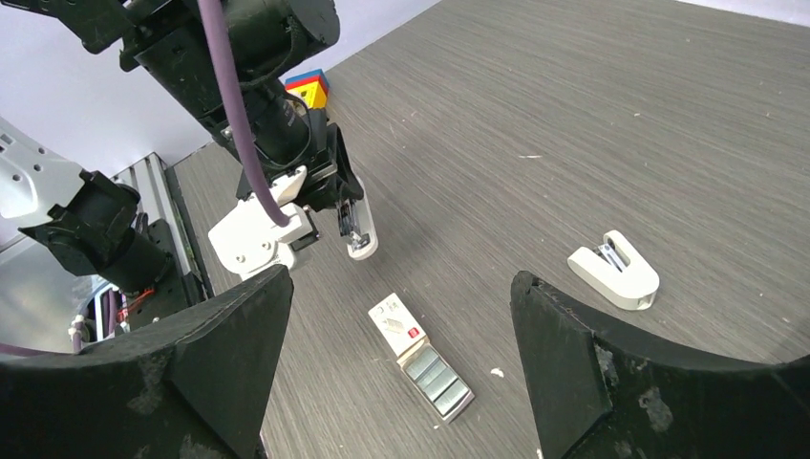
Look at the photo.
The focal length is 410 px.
Q: Grasp planning: width of the stubby white stapler at pixel [611, 267], in cm? Round it. Say it as you would aloud.
A: four centimetres
Q: Estimate the actual length of the stubby white stapler at pixel [611, 267]. (in cm) Round it. Say it as you would aloud.
A: six centimetres
Q: What distance is the stubby white stapler at pixel [611, 267] from the camera at, in cm? Round it. Say it as you would aloud.
A: thirty-two centimetres
Q: How distant is the yellow block at pixel [313, 93] from the stubby white stapler at pixel [611, 267], in cm? Round it. Say it as you would aloud.
A: forty-eight centimetres
Q: How much distance separates the camera from the yellow block, in cm? Round it. Say it as you would aloud.
A: sixty-two centimetres
